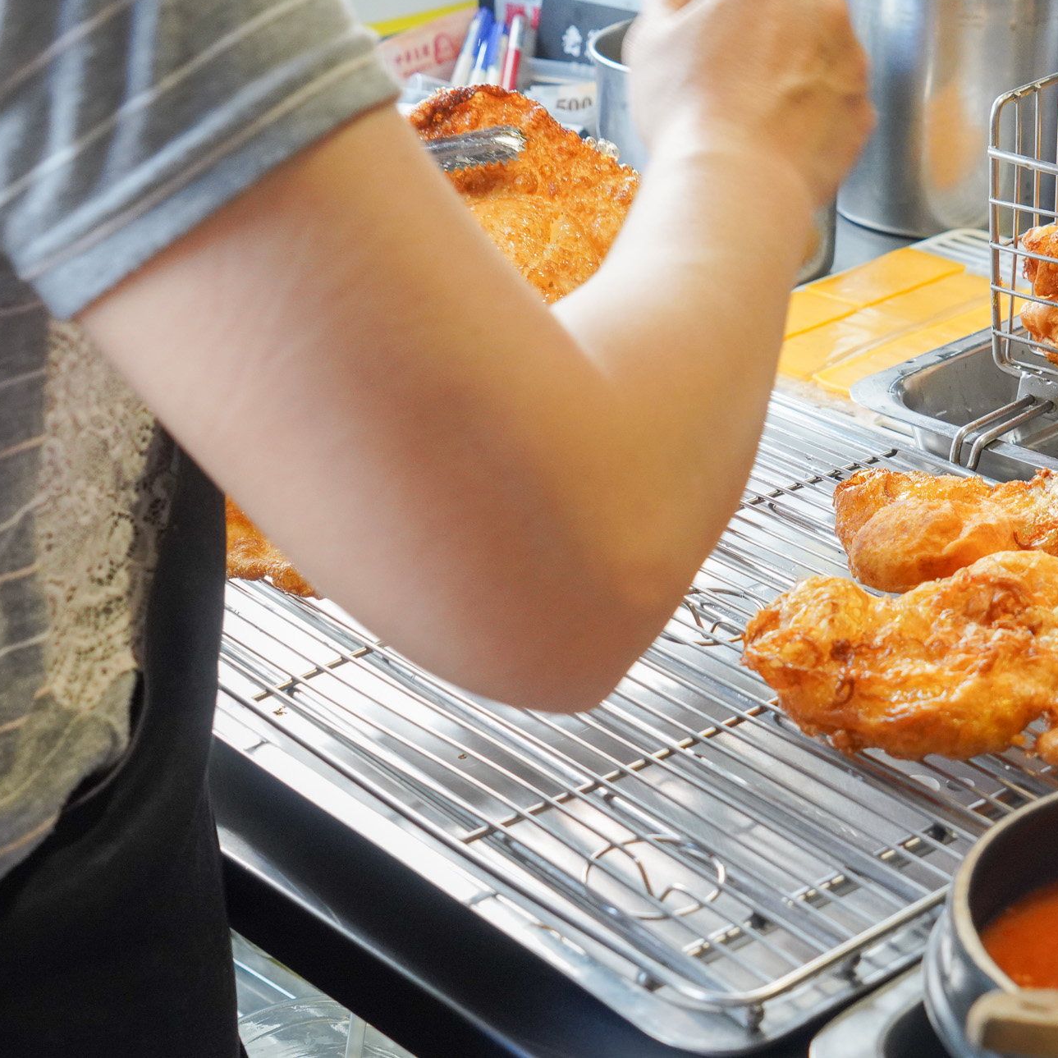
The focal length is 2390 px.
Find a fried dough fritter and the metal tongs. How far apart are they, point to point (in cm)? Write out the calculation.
Fried dough fritter: at (1021, 661), depth ≈ 92.7 cm
Metal tongs: at (476, 148), depth ≈ 119.2 cm
Difference across the image ≈ 33.7 cm
Depth difference = 119.2 - 92.7 = 26.5 cm
Distance = sqrt(difference across the image^2 + depth difference^2) = sqrt(33.7^2 + 26.5^2) = 42.9 cm
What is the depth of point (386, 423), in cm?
62.2
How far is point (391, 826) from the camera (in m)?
0.90
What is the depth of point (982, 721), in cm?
90.3
